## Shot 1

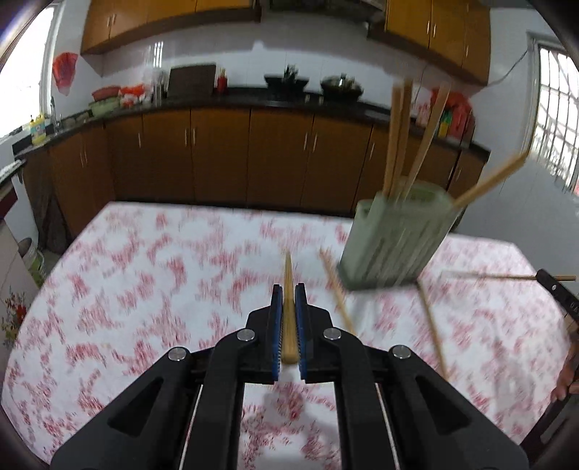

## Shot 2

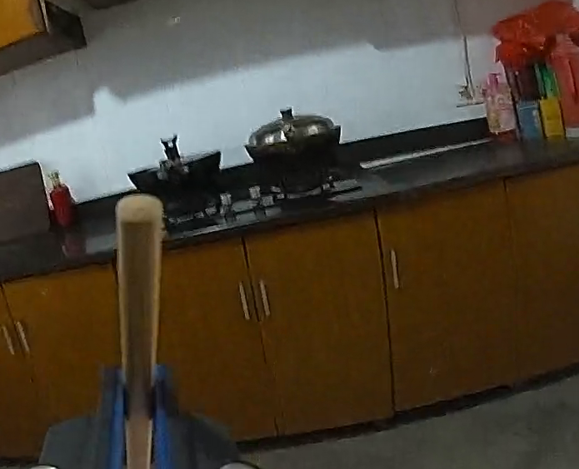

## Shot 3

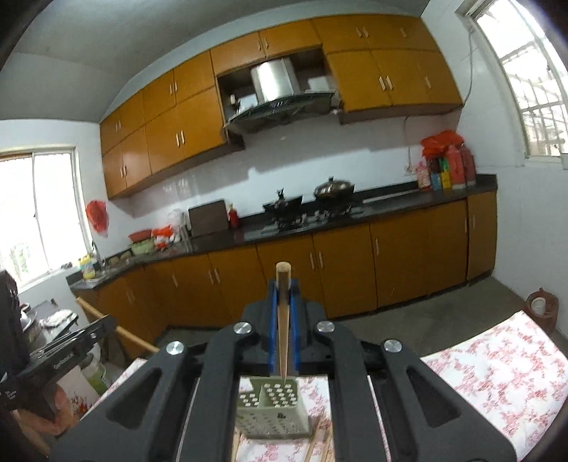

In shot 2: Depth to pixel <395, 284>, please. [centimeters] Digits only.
147.1

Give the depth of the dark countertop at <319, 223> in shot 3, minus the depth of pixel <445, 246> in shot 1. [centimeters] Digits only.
99.3

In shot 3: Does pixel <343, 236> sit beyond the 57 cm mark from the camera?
yes

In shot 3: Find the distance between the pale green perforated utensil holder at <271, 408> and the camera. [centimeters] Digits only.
23.2

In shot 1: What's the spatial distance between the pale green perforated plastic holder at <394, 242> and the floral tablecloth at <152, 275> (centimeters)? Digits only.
31.8

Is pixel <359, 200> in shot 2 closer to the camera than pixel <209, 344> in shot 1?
no

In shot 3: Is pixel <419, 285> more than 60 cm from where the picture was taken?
yes

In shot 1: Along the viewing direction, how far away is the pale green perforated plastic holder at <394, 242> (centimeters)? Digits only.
24.2

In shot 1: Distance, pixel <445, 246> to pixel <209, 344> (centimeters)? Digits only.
49.4

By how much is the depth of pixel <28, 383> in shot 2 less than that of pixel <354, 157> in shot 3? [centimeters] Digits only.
28.1

